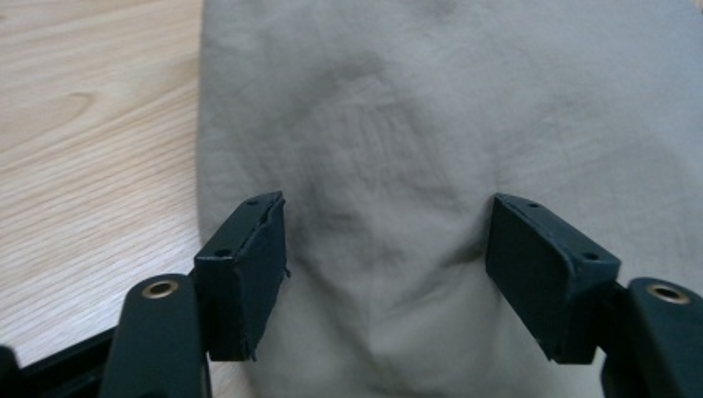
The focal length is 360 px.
**Question:** Is the distance from the camera to the spot at pixel column 256, row 216 smaller than the distance from the camera to the spot at pixel column 55, row 211? True or false?
**Answer:** true

**Question:** Looking at this photo, what's the depth of the cloth at column 415, row 125?
**Answer:** 0.105 m

**Question:** Pick the farther one: the spot at pixel column 357, row 188 or the spot at pixel column 125, row 48.
**Answer:** the spot at pixel column 125, row 48

**Question:** From this vantage point, how far off is the spot at pixel column 176, row 95?
**Answer:** 0.149 m

